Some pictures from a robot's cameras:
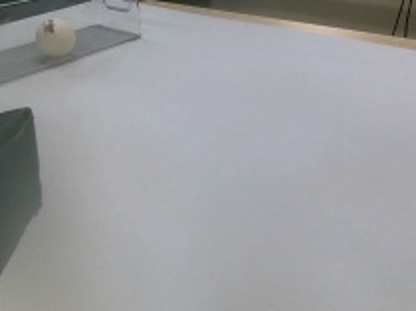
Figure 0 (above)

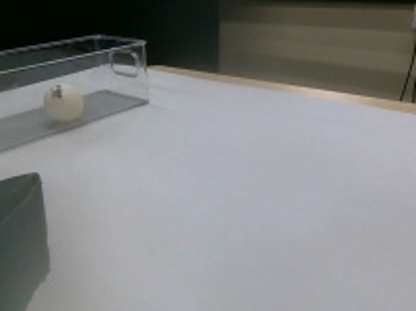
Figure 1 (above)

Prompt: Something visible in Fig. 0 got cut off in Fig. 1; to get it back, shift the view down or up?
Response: Down

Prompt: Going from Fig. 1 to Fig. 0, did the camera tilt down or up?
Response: Down

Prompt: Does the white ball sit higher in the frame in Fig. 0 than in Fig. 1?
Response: Yes

